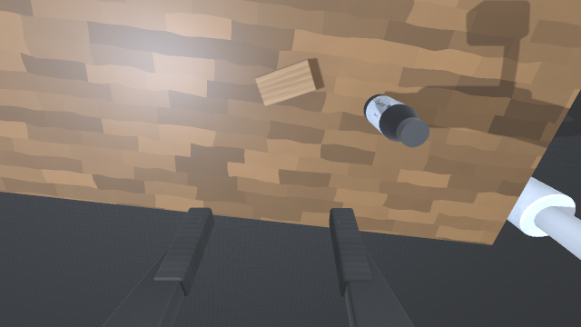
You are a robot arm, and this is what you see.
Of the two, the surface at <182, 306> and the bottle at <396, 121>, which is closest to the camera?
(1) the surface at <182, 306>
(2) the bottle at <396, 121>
(2)
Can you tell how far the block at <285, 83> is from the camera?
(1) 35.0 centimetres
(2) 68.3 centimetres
(1)
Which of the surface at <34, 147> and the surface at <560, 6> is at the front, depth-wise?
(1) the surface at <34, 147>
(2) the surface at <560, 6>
(2)
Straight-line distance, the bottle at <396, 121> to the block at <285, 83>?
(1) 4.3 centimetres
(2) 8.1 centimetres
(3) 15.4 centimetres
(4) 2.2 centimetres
(3)
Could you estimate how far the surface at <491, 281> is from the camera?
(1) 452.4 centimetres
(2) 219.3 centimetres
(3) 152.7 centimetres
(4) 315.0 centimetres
(3)
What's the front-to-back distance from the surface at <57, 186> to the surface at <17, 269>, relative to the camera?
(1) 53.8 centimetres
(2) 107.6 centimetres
(2)
